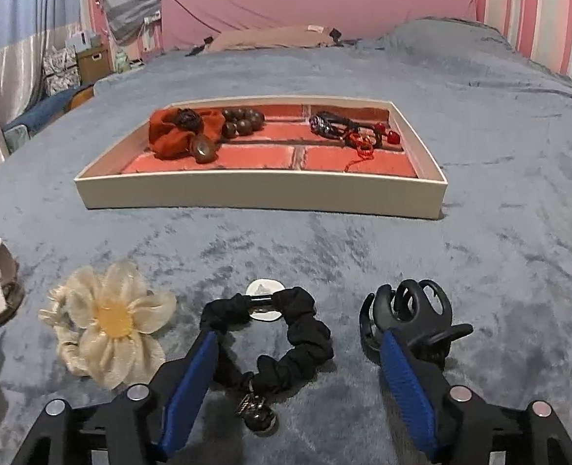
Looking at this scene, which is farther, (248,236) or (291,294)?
(248,236)

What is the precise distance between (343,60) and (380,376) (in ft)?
3.356

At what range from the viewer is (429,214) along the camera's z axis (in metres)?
0.221

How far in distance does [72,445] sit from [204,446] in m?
0.074

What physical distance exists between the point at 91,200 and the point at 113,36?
221.3cm

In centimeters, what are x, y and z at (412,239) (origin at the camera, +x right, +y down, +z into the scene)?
(9.1, 0.4, 20.7)

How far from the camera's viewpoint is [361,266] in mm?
189

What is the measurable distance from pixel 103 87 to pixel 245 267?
2.034 metres

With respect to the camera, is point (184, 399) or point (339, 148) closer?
point (184, 399)

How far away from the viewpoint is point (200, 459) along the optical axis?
0.103m

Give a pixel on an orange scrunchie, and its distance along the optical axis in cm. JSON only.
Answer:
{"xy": [171, 135], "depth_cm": 31.4}

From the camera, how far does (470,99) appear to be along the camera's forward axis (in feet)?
1.769

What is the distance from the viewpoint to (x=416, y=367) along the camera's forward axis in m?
0.083

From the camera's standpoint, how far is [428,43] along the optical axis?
101.2 cm

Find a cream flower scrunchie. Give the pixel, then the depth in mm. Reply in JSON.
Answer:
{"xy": [113, 323], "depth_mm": 130}

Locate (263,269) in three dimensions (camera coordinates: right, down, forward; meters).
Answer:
(-0.014, 0.023, 0.187)

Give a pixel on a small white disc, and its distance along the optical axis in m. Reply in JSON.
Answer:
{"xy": [264, 289], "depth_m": 0.164}

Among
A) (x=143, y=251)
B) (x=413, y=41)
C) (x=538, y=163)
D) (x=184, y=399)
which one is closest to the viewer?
(x=184, y=399)

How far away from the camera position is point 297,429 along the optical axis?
115mm

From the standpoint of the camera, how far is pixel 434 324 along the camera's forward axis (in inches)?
4.71
